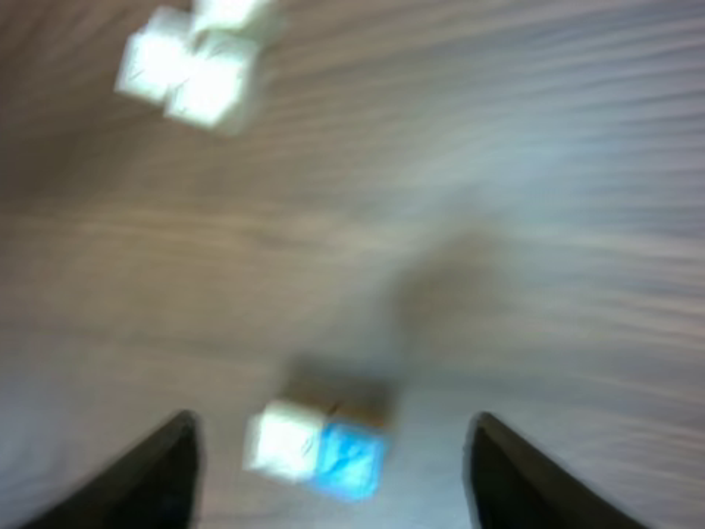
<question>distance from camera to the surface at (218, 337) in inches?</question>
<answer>about 10.5 inches</answer>
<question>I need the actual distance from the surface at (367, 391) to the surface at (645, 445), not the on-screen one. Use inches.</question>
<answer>about 5.1 inches</answer>
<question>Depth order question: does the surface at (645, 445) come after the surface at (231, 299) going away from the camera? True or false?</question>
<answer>false</answer>
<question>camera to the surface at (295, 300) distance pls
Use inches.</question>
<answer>about 10.1 inches</answer>
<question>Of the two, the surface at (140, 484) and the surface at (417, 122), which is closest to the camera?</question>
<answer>the surface at (140, 484)</answer>
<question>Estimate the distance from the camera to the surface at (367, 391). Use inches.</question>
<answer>about 9.8 inches</answer>
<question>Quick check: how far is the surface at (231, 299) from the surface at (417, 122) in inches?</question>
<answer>about 5.4 inches</answer>
